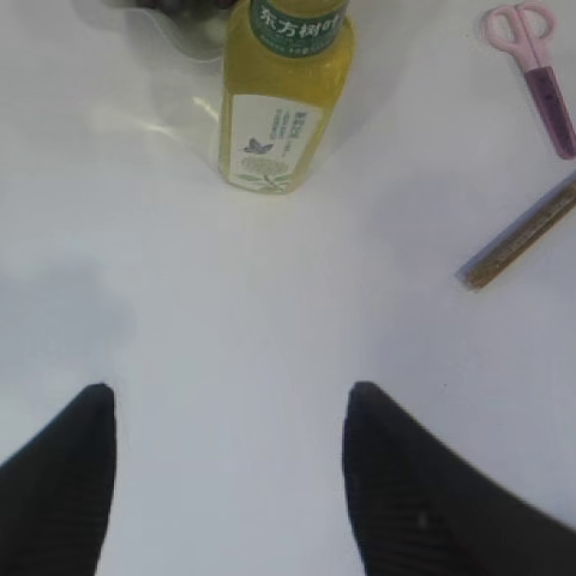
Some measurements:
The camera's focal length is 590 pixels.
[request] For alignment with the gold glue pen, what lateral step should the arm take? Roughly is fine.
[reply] right 216 mm
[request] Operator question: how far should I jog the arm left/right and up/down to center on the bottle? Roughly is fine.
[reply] right 26 mm, up 68 mm
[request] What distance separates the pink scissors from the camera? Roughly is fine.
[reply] 428 mm
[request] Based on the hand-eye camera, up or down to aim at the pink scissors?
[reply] up
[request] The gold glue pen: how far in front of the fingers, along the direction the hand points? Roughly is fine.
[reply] 280 mm
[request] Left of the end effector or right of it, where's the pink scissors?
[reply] right
